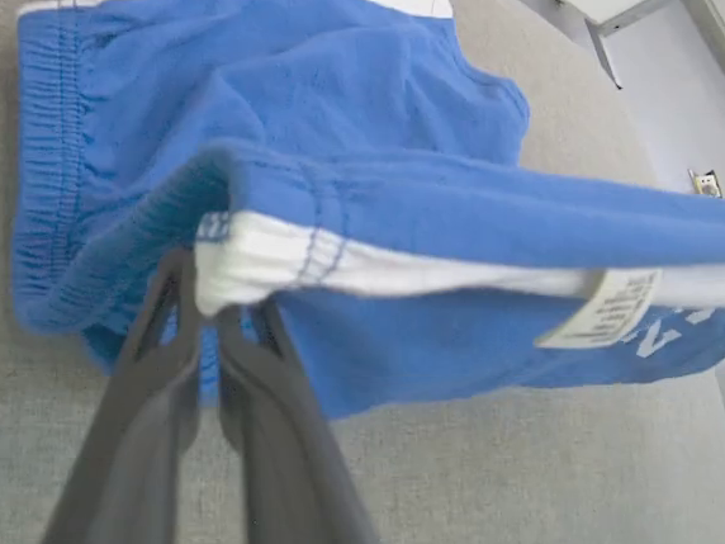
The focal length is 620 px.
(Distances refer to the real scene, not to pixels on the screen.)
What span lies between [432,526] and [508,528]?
61 millimetres

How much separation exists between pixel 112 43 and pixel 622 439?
1.297 ft

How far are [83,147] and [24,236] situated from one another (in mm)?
33

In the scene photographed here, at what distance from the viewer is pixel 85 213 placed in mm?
164

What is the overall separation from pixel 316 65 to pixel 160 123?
9.0 centimetres

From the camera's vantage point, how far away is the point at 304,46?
25.5cm

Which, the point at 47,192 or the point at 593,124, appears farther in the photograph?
the point at 593,124

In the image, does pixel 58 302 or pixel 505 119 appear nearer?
pixel 58 302

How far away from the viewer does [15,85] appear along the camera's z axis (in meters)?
0.169

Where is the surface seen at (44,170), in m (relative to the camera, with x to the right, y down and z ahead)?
(-0.087, -0.028, 0.157)

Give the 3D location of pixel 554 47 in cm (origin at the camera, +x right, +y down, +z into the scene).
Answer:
(16.2, -19.7, 58.6)

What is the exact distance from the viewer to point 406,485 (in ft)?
0.900

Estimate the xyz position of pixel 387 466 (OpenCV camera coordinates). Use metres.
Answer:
(0.008, 0.077, 0.266)

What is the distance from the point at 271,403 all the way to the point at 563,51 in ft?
1.940

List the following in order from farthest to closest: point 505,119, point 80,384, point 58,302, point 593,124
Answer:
point 593,124
point 505,119
point 80,384
point 58,302

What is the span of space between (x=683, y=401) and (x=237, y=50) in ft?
1.557

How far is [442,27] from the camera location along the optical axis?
37.0 cm

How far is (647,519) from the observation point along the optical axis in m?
0.454

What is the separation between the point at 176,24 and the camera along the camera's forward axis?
203 mm

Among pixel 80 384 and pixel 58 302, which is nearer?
pixel 58 302

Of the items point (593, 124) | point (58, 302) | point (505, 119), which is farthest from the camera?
point (593, 124)

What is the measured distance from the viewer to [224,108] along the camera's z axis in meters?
0.204

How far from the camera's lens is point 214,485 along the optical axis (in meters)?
0.195
